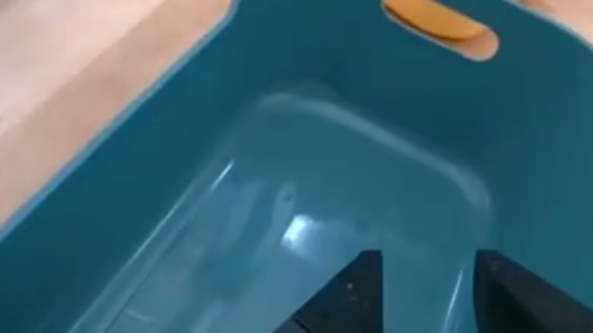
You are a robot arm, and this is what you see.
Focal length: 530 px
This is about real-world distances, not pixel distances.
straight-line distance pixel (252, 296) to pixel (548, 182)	0.115 metres
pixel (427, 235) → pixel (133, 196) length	0.111 metres
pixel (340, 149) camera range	0.230 metres
